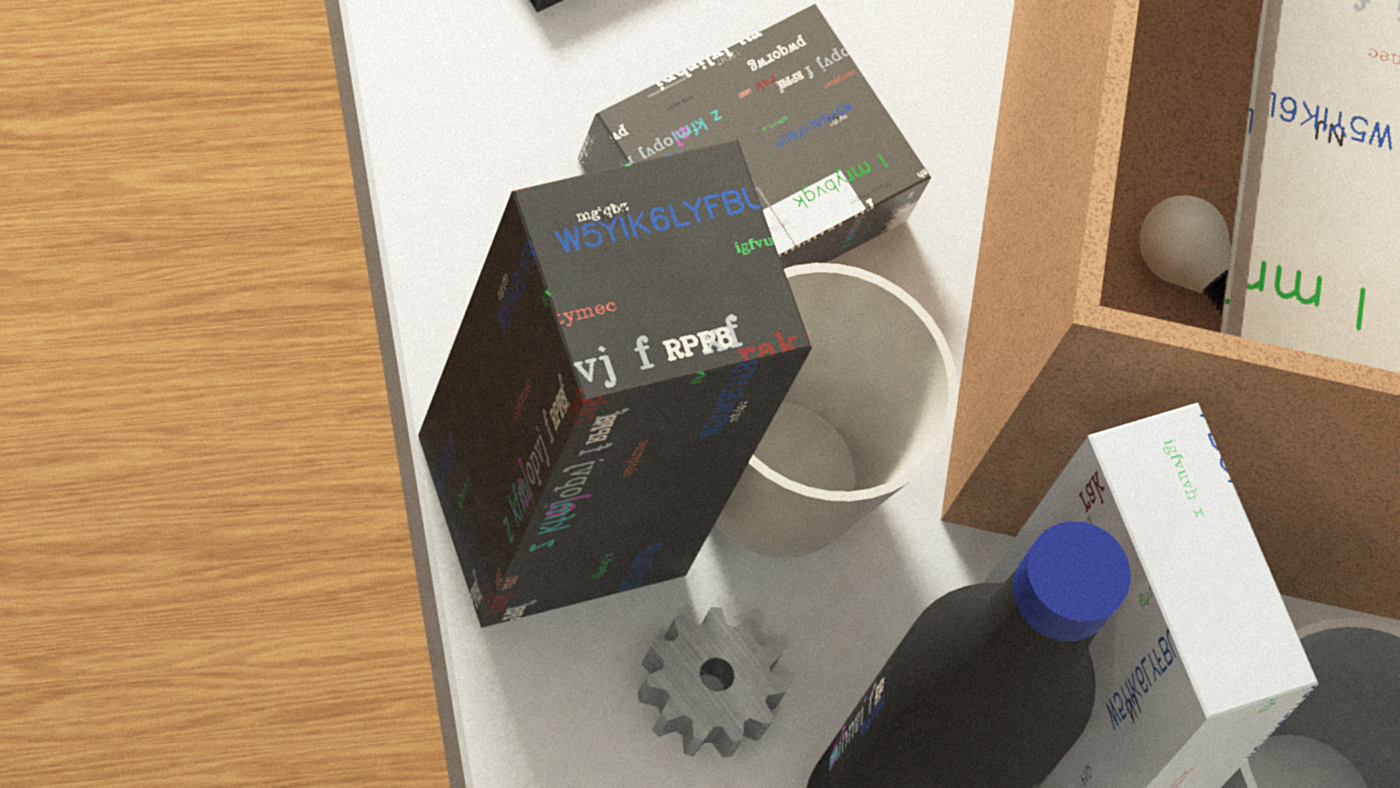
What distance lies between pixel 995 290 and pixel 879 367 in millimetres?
55

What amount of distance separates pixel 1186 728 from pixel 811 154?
10.71 inches

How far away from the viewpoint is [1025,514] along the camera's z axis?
1.66 metres

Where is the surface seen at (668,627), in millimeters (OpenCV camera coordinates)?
(-10, 76, 1639)

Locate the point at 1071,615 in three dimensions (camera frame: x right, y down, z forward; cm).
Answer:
(10.4, 6.2, 141.4)

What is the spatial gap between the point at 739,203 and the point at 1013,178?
0.21m

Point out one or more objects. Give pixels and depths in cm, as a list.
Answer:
- box (1180,615): 149.1 cm

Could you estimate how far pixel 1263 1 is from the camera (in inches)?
66.10

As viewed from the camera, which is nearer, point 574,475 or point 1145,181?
point 574,475

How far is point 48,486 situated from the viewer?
2.42m

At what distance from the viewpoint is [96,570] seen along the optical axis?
7.906 feet

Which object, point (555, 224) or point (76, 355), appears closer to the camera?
point (555, 224)

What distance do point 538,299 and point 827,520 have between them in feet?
0.57

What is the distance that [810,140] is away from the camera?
1.67m

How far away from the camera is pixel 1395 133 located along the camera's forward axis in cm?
166.2

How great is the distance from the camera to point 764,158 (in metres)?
1.67

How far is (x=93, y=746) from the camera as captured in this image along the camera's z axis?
2377 millimetres

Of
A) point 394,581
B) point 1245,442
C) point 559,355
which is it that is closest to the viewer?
point 559,355
